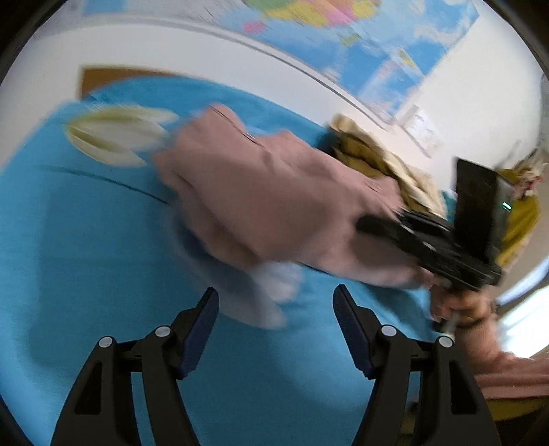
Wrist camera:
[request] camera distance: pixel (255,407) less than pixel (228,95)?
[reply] yes
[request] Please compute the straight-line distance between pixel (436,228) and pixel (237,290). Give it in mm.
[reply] 211 mm
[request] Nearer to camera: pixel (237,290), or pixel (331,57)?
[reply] pixel (237,290)
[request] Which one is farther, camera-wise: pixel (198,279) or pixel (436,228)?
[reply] pixel (436,228)
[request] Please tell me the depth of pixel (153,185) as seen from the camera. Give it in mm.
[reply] 168 mm
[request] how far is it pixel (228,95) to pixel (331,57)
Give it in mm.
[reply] 212 mm
